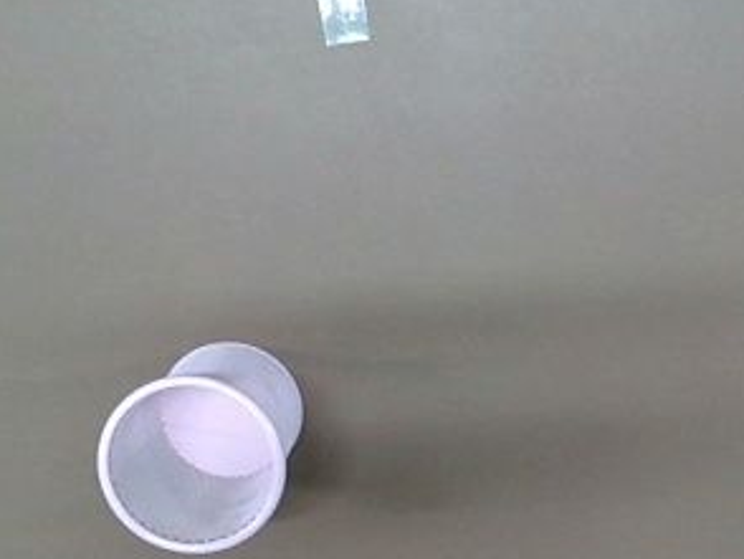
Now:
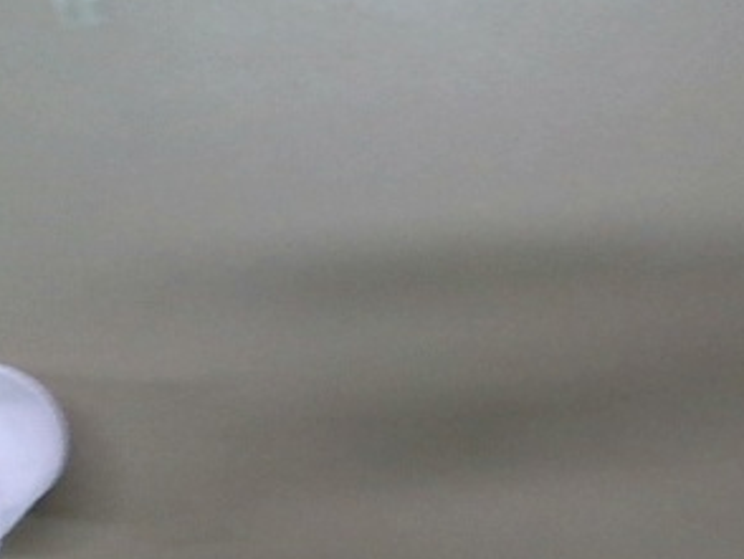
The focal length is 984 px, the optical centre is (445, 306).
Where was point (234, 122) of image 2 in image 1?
[472, 129]
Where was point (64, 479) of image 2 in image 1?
[297, 449]
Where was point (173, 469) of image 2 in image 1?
[398, 440]
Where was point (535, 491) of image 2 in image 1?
[721, 465]
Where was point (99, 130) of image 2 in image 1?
[353, 134]
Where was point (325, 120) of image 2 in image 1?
[552, 128]
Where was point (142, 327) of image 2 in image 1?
[379, 311]
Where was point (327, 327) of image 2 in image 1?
[544, 313]
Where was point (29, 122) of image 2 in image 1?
[291, 126]
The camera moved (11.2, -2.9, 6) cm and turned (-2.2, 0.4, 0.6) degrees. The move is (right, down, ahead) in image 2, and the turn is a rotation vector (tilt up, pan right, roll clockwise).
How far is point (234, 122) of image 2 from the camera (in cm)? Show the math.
Same point in image 1: (472, 129)
Lens distortion: small
Without the rotation = (472, 129) rotated by (2.2, -0.4, -0.6) degrees = (463, 89)
Disparity in x = 463 − 234 = 229 px
Pixels from centre = 463 − 445 = 18 px
Depth = (focal length × move right − pixels from centre × move ahead) ÷ disparity = (984 × 11.2 − 18 × 6) ÷ 229 = (11020.8 − 108) ÷ 229 = 10912.8 ÷ 229 = 47.7 cm
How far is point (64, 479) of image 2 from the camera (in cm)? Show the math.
Same point in image 1: (297, 449)
Lens distortion: small
Without the rotation = (297, 449) rotated by (2.2, -0.4, -0.6) degrees = (292, 412)
Disparity in x = 292 − 64 = 228 px
Pixels from centre = 292 − 445 = -153 px
Depth = (focal length × move right − pixels from centre × move ahead) ÷ disparity = (984 × 11.2 − (-153) × 6) ÷ 228 = (11020.8 − (-918)) ÷ 228 = 11938.8 ÷ 228 = 52.4 cm
